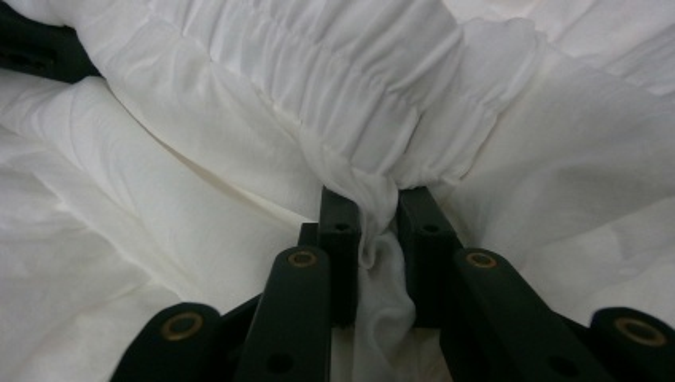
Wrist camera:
Estimate the distance from the camera to point <604, 226>. Report lengths in inches.
4.3 inches.
Find the depth of point <374, 80>. Report lengths in inches.
3.7 inches.
Camera distance of point <518, 26>? Report lengths in inches.
4.3 inches.
Point <228, 236> is how far from the camera? Report lengths in inches.
4.2 inches.
How far is point <362, 150> from where the picture was taken? Report lengths in inches.
3.8 inches.
